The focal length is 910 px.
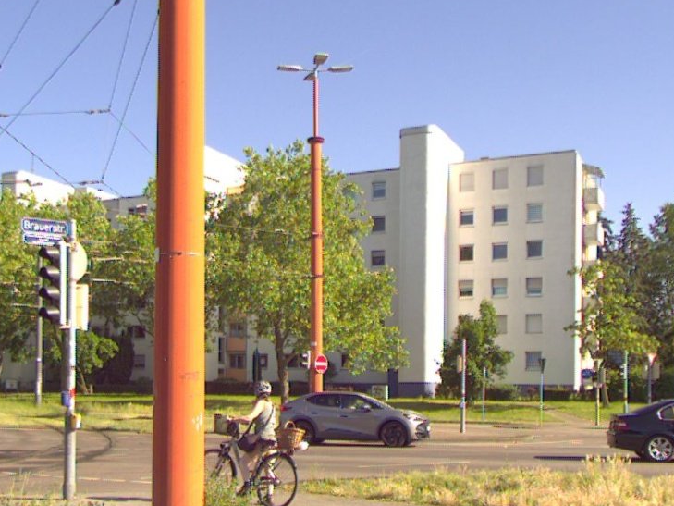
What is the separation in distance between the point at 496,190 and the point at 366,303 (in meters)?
23.2

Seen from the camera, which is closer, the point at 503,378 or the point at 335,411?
the point at 335,411

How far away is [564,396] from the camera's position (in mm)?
62122

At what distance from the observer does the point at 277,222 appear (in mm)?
55869

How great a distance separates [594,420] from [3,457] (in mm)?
13351

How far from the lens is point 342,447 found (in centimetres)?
2239

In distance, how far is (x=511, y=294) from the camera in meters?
73.6

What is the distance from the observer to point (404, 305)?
72277 millimetres

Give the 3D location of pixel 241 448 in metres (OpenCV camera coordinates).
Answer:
(-1.27, 2.50, 11.92)

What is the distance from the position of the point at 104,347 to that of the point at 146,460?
69.2 m

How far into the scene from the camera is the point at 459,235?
249 ft

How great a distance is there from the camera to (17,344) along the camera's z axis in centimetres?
7211

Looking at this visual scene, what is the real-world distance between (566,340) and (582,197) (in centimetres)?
1166

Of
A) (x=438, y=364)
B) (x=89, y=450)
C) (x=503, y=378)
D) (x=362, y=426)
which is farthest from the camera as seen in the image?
(x=503, y=378)

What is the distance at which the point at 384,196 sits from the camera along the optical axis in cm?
7848

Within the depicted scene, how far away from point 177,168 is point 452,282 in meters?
68.7

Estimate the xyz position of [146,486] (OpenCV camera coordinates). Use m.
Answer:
(-1.58, 1.85, 7.29)

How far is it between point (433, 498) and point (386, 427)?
47.2 feet

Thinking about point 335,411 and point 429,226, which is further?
point 429,226

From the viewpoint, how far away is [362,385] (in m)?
67.5

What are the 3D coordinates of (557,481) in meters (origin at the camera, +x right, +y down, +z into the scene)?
(3.07, 3.09, 12.95)

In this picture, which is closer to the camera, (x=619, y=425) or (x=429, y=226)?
(x=619, y=425)

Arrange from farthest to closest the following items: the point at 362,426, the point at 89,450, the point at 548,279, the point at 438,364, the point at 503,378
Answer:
the point at 548,279
the point at 503,378
the point at 438,364
the point at 362,426
the point at 89,450
